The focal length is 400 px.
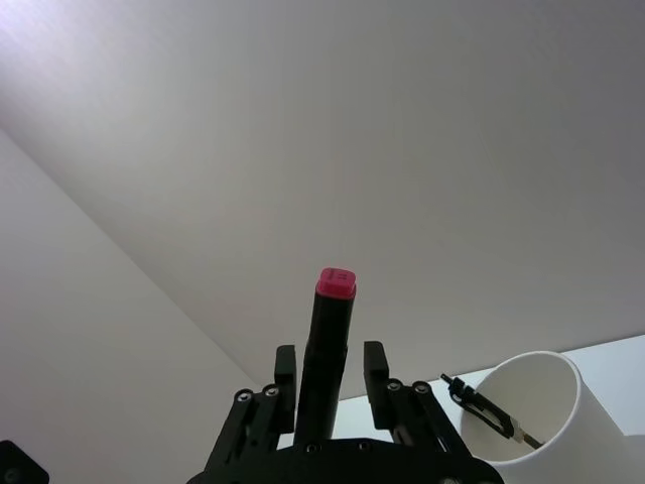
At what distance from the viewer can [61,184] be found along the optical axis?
73.1 cm

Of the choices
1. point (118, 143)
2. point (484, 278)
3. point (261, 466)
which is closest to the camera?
point (261, 466)

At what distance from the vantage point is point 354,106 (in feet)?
1.299

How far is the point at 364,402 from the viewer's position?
2.233ft

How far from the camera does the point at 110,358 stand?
0.691 m

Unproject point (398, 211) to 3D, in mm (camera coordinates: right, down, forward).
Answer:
(87, -35, 443)

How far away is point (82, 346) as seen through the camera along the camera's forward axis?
0.672 metres

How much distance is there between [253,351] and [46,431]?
1.148 feet

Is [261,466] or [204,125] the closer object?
[261,466]

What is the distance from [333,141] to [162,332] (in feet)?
1.758

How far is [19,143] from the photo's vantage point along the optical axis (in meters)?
0.711

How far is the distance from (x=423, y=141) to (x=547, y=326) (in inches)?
10.23

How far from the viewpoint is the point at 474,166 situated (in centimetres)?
38.2

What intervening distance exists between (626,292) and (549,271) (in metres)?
0.072

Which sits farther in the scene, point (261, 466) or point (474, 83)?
point (474, 83)

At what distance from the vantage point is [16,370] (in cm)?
60.9

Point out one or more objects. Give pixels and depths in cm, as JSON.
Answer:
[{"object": "metal clip", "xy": [486, 411], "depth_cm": 29.8}]

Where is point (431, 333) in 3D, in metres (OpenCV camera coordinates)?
(0.151, 0.123, 0.534)
